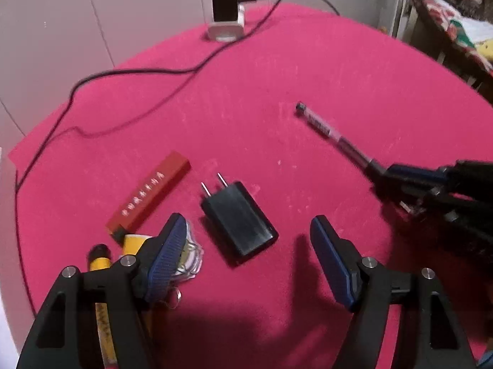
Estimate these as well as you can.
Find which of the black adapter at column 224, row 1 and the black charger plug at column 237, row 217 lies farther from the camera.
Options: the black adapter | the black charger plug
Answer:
the black adapter
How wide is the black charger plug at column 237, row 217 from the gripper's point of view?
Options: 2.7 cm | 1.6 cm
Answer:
2.7 cm
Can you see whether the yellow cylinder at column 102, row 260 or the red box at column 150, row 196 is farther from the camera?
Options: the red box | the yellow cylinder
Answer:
the red box
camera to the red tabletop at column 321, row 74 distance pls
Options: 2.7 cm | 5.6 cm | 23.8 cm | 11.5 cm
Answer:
23.8 cm
